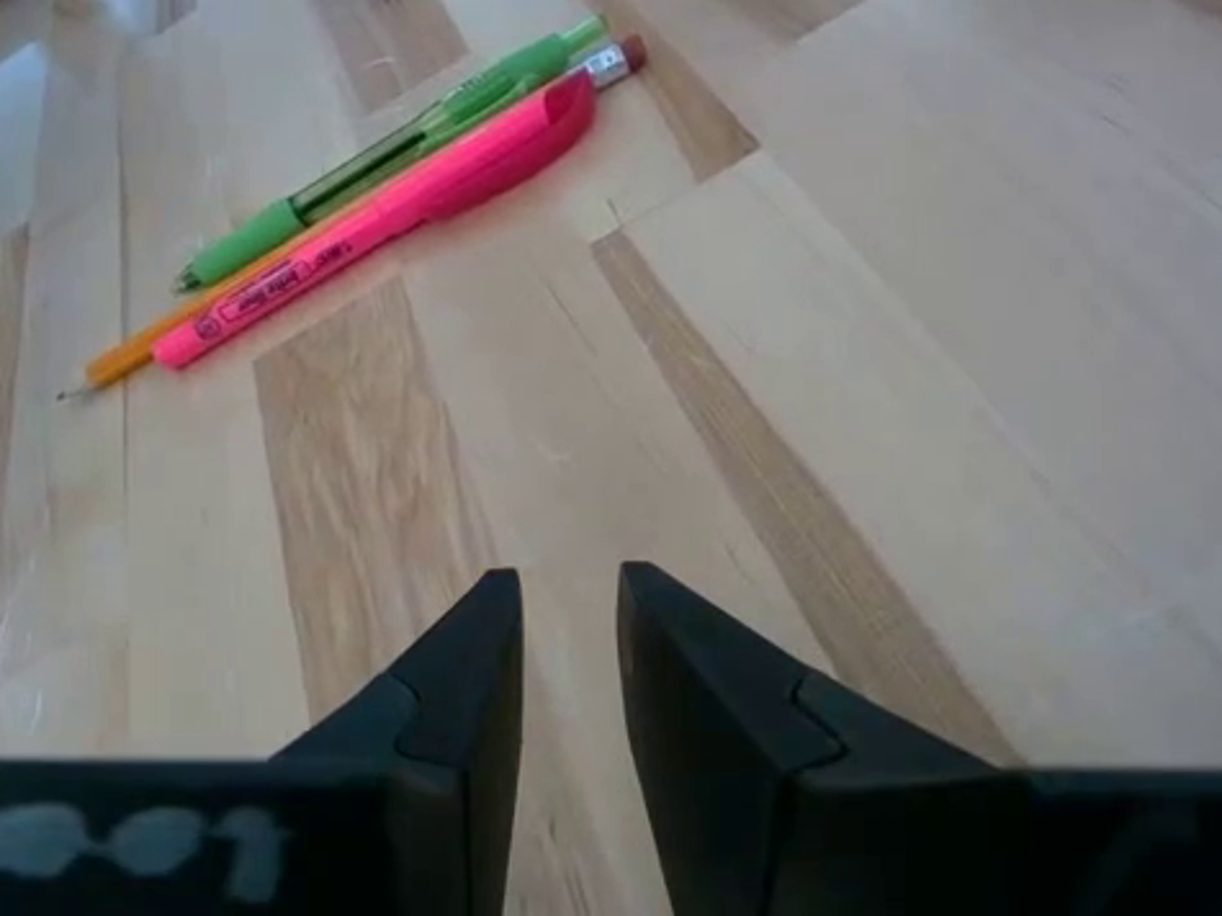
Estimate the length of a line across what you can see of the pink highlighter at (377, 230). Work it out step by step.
Actual size ≈ 15.1 cm
Edges: (162, 365), (640, 66)
Apparent size = √((640 − 162)² + (365 − 66)²) = 564 px
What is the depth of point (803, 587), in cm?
13.4
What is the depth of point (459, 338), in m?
0.194
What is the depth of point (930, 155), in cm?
16.5
